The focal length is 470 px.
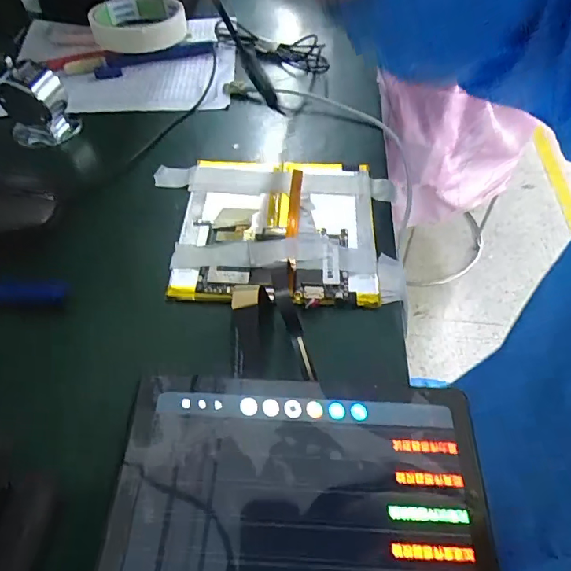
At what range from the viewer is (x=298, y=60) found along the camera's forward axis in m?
0.43

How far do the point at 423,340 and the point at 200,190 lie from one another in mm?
893

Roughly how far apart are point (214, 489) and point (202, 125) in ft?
0.95

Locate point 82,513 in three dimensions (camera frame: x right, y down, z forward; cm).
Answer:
(-9.7, 10.8, 22.2)

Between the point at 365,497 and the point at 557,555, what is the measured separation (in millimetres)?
137

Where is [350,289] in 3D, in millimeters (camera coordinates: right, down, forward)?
(40, 2, 285)

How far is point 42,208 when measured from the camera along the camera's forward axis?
31.2cm

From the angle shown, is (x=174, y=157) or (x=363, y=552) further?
(x=174, y=157)

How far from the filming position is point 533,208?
1.34m

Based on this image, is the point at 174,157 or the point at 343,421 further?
the point at 174,157

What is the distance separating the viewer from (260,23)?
0.46 m

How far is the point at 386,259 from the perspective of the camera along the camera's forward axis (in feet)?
0.99

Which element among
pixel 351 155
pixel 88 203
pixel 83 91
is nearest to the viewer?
pixel 88 203

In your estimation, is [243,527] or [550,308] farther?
[550,308]

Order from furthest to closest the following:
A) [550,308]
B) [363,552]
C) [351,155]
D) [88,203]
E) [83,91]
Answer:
[83,91]
[351,155]
[88,203]
[550,308]
[363,552]

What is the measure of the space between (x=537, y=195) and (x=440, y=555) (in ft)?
4.64

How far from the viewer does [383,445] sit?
207mm

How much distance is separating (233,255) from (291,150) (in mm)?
120

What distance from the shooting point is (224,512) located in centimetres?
19.1

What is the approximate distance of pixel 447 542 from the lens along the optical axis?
0.18 metres

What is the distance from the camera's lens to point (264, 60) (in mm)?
438

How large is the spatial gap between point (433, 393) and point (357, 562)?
0.08 m

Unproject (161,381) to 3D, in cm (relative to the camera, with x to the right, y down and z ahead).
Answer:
(-5.9, 4.6, 22.4)
